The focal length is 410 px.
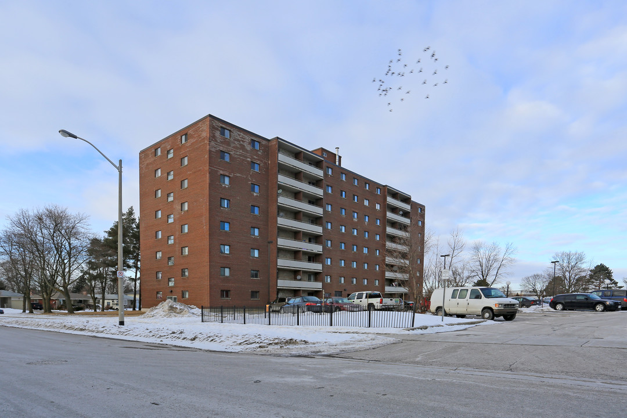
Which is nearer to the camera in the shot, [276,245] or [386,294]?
[276,245]

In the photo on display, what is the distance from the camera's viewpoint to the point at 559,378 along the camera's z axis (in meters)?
7.78

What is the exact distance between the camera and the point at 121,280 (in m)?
20.8

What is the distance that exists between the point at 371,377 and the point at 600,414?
3733 millimetres

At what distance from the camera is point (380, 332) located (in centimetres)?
1697

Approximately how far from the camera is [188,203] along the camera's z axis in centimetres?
4453

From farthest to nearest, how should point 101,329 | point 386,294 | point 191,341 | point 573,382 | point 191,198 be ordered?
point 386,294
point 191,198
point 101,329
point 191,341
point 573,382

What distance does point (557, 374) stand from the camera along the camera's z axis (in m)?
8.21

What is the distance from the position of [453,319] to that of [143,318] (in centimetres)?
2254

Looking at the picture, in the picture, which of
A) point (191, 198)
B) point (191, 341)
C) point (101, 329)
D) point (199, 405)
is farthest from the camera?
point (191, 198)

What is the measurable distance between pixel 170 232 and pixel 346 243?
2650cm

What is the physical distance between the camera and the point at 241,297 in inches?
1736

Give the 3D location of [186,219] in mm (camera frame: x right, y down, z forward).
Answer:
(-13802, 1100, 44562)

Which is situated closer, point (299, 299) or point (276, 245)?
point (299, 299)

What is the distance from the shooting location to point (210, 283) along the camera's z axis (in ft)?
134

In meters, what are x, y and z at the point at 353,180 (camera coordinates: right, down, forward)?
(6.36, -4.50, 65.81)

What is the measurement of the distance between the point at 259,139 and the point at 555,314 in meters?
34.8

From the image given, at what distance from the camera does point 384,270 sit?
233 ft

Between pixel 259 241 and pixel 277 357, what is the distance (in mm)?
36555

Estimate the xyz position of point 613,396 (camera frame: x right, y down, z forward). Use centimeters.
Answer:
(448, 280, 614)

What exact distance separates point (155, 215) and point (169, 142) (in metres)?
8.90

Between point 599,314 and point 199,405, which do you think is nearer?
point 199,405

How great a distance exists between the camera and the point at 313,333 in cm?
1605
